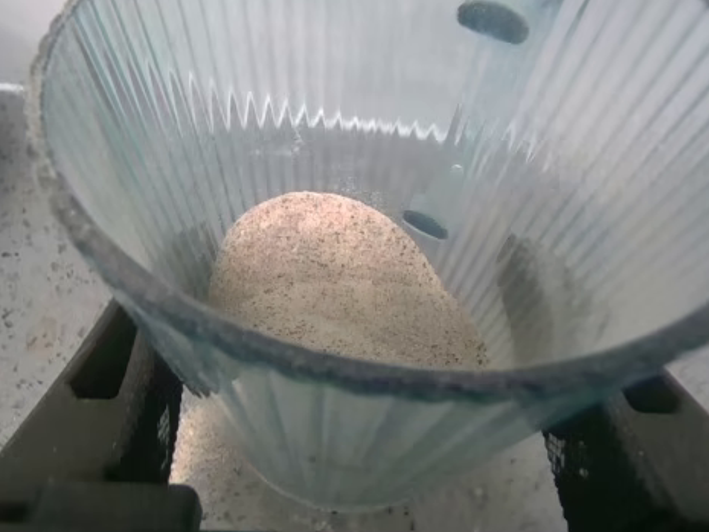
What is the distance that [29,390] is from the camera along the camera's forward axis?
0.534ft

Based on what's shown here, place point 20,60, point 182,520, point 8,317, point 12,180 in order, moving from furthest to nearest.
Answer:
point 20,60
point 12,180
point 8,317
point 182,520

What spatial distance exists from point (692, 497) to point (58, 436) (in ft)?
0.28

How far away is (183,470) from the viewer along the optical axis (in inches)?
6.17

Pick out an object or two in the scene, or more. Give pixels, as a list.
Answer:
- cup (331,429)

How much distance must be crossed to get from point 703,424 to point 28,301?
20.7 cm

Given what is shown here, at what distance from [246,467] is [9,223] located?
14.6 cm

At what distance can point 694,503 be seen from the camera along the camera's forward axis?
0.07 m

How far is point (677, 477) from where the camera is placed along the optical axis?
2.77 inches

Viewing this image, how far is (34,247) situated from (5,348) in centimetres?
4.6

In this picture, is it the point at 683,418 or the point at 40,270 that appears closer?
the point at 683,418

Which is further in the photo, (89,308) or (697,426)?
(89,308)

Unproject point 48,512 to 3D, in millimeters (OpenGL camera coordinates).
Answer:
(-37, -30, -56)

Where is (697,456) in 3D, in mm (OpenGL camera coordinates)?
(48, -27, -73)

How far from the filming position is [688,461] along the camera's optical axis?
0.07 meters

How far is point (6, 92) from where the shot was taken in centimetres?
24.3

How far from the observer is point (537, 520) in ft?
0.55

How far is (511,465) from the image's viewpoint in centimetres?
17.6
